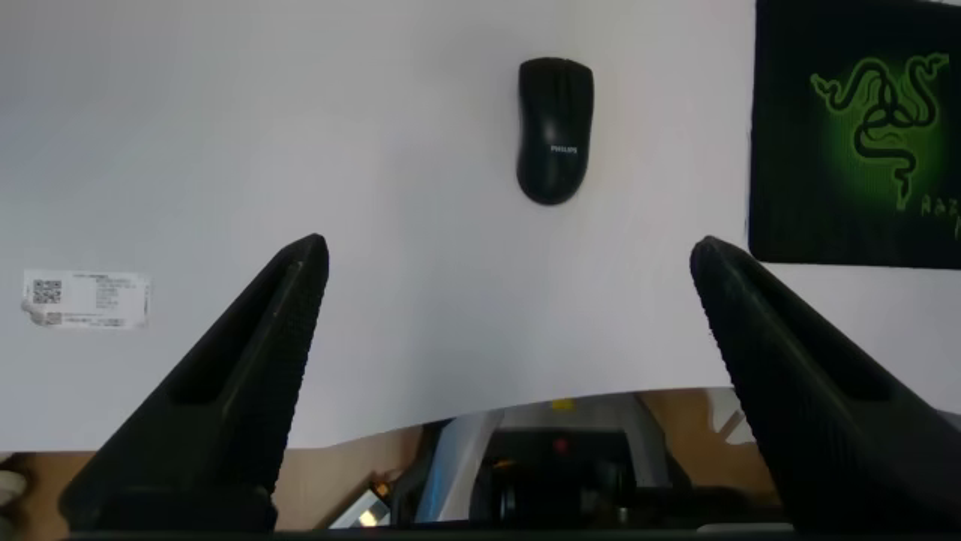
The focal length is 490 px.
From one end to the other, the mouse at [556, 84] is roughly 10.7cm.
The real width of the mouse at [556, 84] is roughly 5.0cm.
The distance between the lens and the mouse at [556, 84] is 35.8cm.
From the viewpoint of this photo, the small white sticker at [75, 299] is 33.0cm away.
